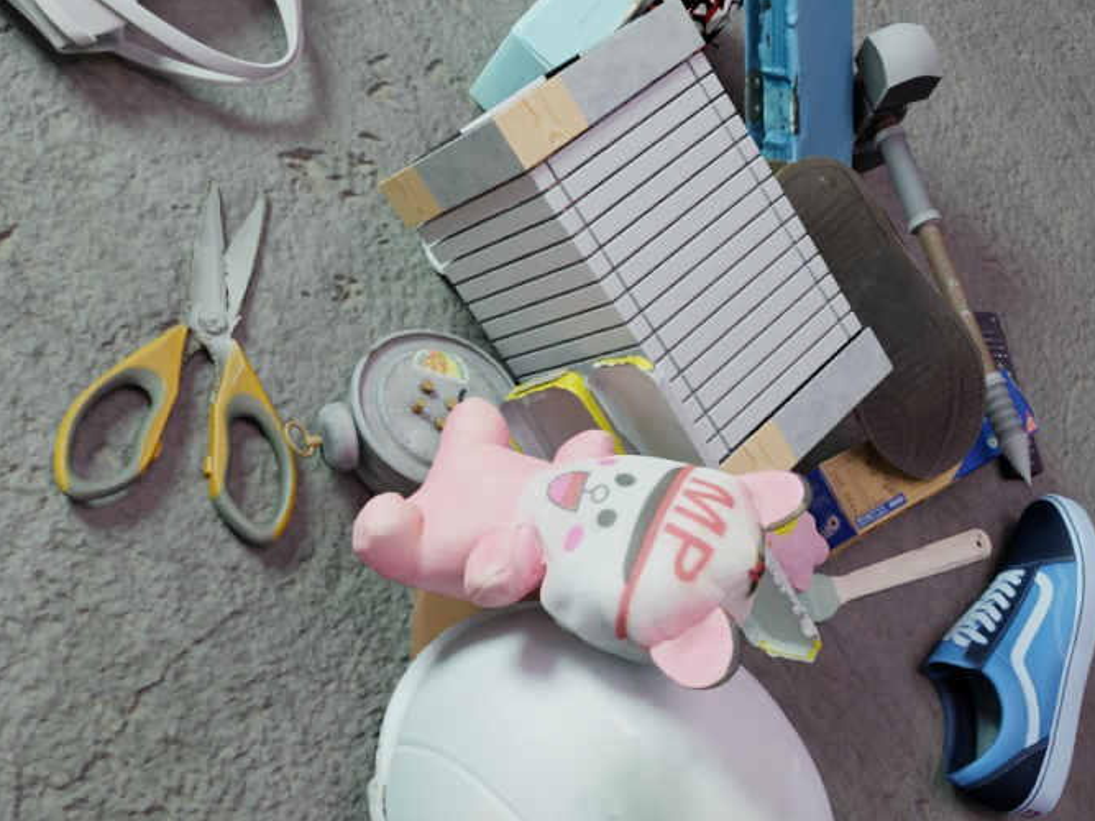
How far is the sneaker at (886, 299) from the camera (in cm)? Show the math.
Edge pixels: (821, 157), (929, 479)
Actual span across the view: about 22.3 cm
Span in pixels = sqrt((929 - 821)^2 + (479 - 157)^2) = 340 px
Focal length: about 1510 px
Distance = focal length * actual span / span in pixels = 1510 * 22.3 / 340 = 99.0 cm
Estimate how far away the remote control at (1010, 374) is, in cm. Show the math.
Edge pixels: (986, 310), (1043, 472)
Actual span across the view: about 13.2 cm
Span in pixels = sqrt((1043 - 986)^2 + (472 - 310)^2) = 172 px
Distance = focal length * actual span / span in pixels = 1510 * 13.2 / 172 = 115.9 cm
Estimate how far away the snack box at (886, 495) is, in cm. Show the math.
Edge pixels: (814, 517), (1024, 395)
Actual span across the view: about 17.1 cm
Span in pixels = sqrt((1024 - 814)^2 + (517 - 395)^2) = 243 px
Distance = focal length * actual span / span in pixels = 1510 * 17.1 / 243 = 106.3 cm
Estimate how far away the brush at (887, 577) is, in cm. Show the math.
Edge pixels: (807, 602), (987, 533)
Actual span across the view: about 13.3 cm
Span in pixels = sqrt((987 - 807)^2 + (602 - 533)^2) = 193 px
Distance = focal length * actual span / span in pixels = 1510 * 13.3 / 193 = 104.1 cm
